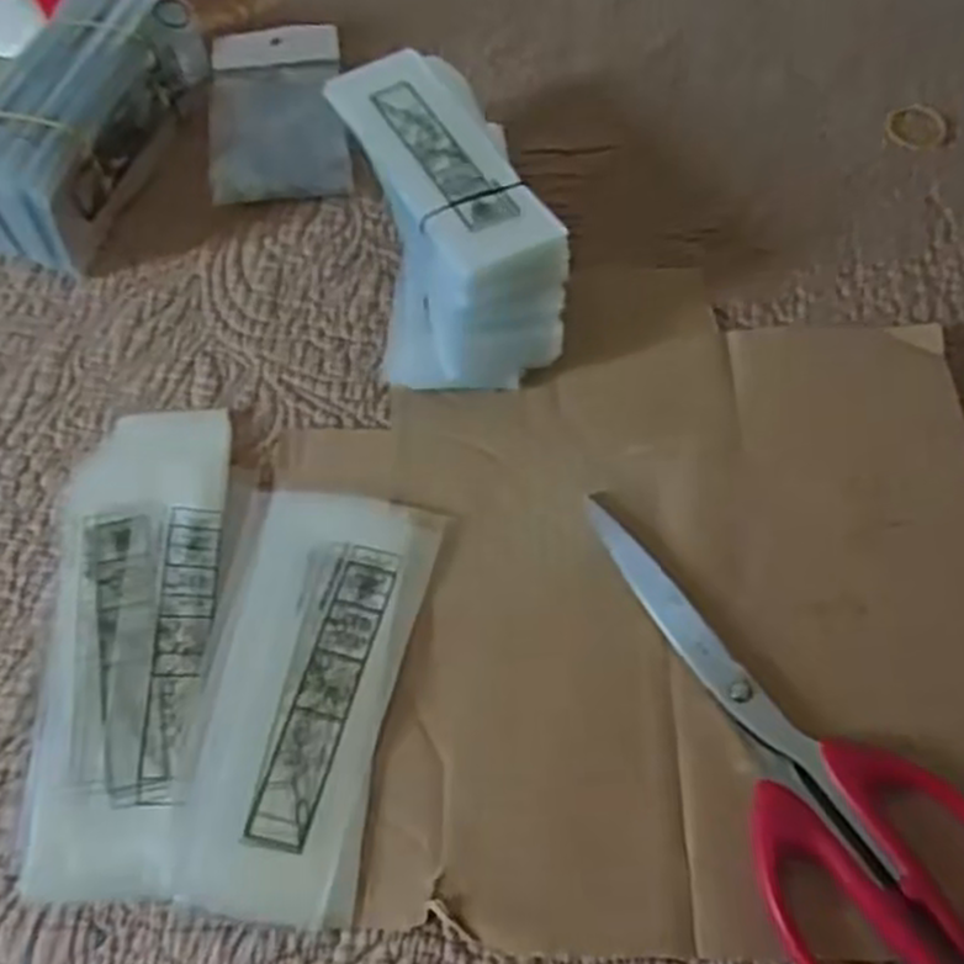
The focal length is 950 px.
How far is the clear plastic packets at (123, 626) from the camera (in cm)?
36.1
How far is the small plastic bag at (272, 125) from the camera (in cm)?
50.9
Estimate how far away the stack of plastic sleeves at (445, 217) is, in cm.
43.9
